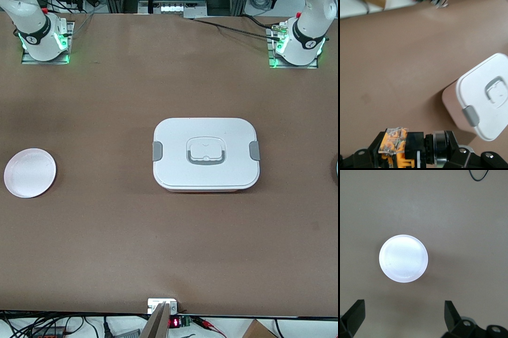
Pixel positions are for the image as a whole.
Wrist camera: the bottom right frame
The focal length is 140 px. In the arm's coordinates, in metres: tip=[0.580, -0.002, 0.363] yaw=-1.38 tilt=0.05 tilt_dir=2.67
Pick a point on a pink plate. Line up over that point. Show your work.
Pink plate: at (403, 258)
Spot straight below the gripper: (414, 255)
Offset right in the picture: about -0.043 m
Offset up in the picture: about -0.012 m
Picture right, in the arm's axes = (cos(yaw), sin(yaw)) = (cos(-1.38), sin(-1.38)) = (0.190, -0.982)
Picture up, in the arm's axes = (-sin(yaw), cos(yaw)) = (0.982, 0.190)
Move = offset right * picture right + offset up * picture up = -0.043 * (0.190, -0.982) + (-0.012) * (0.982, 0.190) = (-0.020, 0.040) m
New position = tip + move = (0.580, -0.002) + (-0.020, 0.040) = (0.560, 0.038) m
Length of the move = sqrt((-0.020)^2 + 0.040^2) = 0.045 m
Lined up before moving (within 0.02 m)? 0.045 >= 0.02, so no
